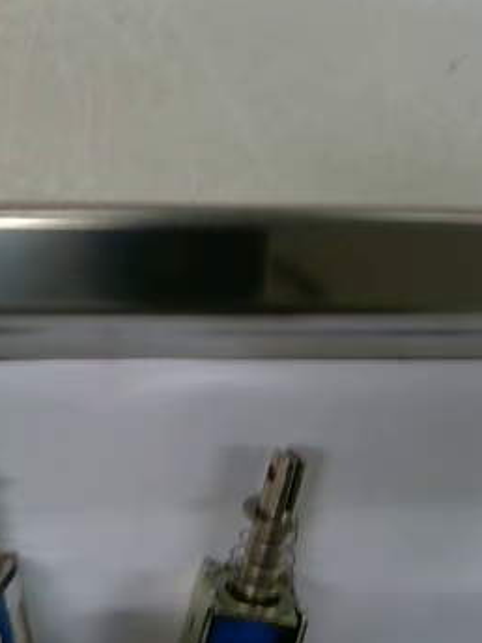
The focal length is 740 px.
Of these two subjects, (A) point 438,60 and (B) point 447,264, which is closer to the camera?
(B) point 447,264

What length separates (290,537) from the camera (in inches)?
4.51

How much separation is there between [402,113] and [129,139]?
0.040m

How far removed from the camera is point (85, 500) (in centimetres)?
11.3

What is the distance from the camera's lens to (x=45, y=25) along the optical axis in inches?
4.03

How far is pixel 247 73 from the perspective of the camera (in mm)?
106

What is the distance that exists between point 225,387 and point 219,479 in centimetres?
1.5

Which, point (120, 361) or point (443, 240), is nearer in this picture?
point (443, 240)

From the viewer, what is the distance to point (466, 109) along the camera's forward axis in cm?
11.0

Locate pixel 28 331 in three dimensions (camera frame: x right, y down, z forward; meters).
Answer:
(-0.029, 0.001, 0.101)

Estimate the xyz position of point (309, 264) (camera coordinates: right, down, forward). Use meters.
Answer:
(0.008, -0.006, 0.081)

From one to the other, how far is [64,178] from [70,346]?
0.024 meters

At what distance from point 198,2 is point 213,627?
8.9cm

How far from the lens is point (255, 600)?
109 mm

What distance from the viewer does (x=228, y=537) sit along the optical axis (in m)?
0.117

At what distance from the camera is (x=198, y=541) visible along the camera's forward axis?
0.116m

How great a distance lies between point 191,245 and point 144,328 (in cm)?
1.1

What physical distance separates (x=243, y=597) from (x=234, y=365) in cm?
3.5

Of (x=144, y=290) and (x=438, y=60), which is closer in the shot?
(x=144, y=290)

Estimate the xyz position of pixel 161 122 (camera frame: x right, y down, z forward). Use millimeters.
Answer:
(-11, -28, 106)

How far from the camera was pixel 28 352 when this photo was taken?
0.107 metres
